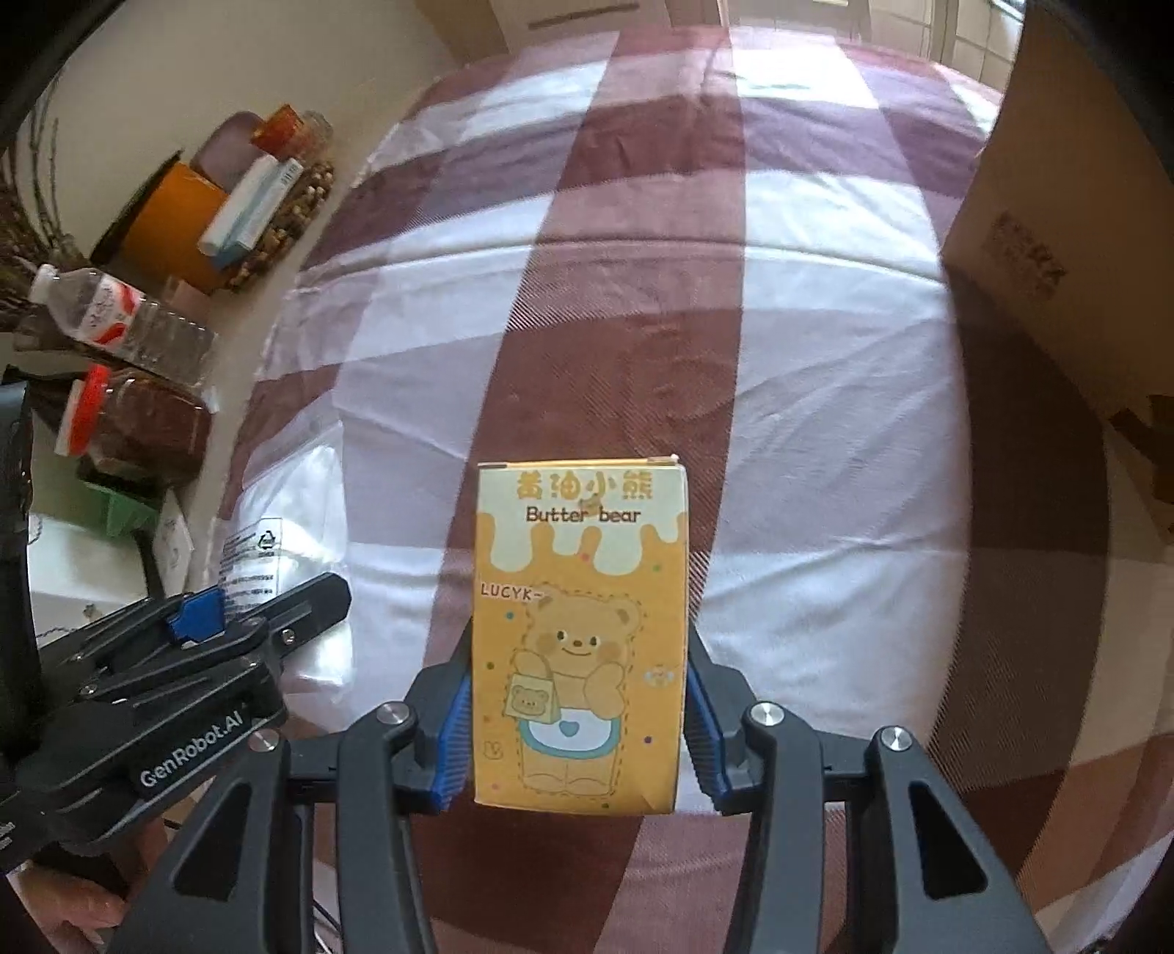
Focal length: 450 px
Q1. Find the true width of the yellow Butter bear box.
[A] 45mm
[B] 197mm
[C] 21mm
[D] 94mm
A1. [A] 45mm

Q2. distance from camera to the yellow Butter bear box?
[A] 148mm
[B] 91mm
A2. [B] 91mm

